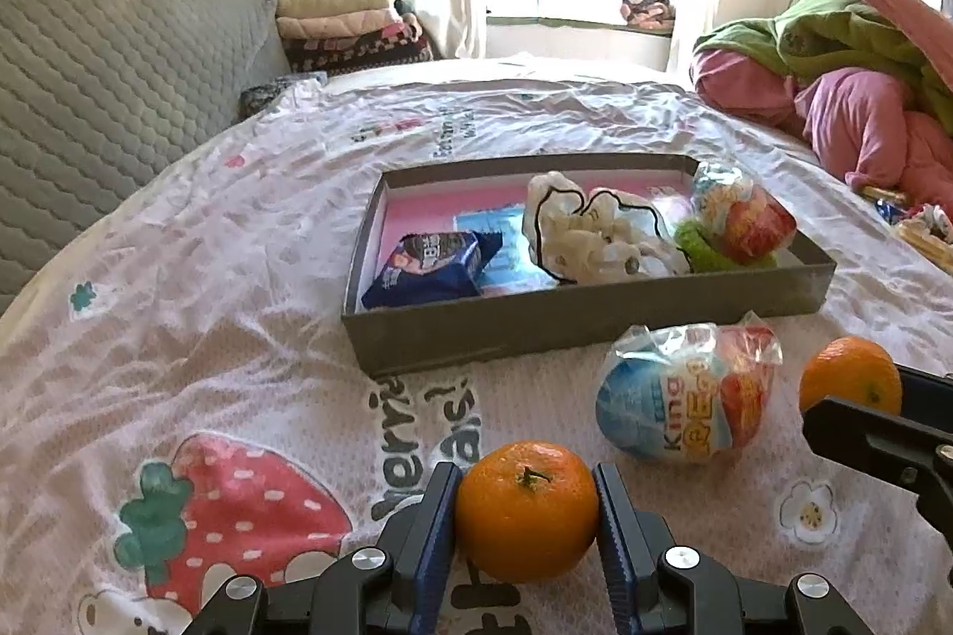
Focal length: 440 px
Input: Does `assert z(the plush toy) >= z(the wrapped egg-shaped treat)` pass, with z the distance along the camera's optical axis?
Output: yes
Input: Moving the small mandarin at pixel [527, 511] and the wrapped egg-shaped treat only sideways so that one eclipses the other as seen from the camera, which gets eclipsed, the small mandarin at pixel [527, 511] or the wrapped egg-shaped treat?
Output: the wrapped egg-shaped treat
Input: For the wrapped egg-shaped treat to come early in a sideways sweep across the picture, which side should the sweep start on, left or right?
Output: right
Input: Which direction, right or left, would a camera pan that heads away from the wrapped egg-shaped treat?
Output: left
